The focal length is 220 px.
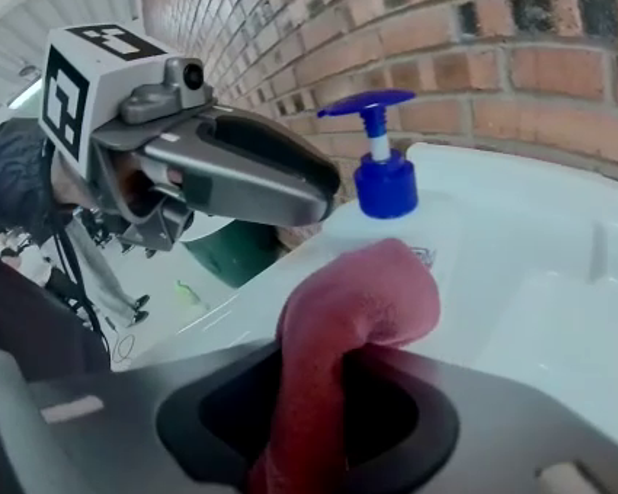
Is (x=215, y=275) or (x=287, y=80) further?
(x=215, y=275)

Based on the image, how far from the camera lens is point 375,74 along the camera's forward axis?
11.49 inches

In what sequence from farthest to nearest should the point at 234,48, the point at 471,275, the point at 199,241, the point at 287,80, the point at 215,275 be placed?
1. the point at 215,275
2. the point at 199,241
3. the point at 234,48
4. the point at 287,80
5. the point at 471,275

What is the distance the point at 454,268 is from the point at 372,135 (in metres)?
0.18

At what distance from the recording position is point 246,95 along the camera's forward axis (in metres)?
0.68

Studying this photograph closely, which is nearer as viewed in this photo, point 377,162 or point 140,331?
point 377,162

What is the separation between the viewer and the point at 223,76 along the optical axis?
28.54 inches

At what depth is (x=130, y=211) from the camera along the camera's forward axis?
0.10 m

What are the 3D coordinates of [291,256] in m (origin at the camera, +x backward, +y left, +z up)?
(-0.258, 0.021, -0.011)

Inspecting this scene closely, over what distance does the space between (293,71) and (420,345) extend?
57.9 cm

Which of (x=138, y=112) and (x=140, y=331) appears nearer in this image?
(x=138, y=112)

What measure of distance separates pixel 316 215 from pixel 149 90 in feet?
0.39

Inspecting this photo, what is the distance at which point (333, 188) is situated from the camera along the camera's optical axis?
14.1cm

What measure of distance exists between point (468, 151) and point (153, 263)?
2766 millimetres

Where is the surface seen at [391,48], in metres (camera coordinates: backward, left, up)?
(-0.240, -0.123, 0.290)

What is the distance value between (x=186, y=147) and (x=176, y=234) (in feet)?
0.27

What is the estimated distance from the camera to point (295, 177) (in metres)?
0.11

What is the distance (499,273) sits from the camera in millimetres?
171

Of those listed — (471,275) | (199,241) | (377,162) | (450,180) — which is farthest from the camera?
(199,241)

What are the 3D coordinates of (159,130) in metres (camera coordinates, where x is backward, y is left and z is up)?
(-0.093, 0.079, 0.060)

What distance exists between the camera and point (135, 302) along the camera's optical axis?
179.4 cm

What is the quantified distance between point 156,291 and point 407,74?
7.656 feet

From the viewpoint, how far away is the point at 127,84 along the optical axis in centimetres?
8.0
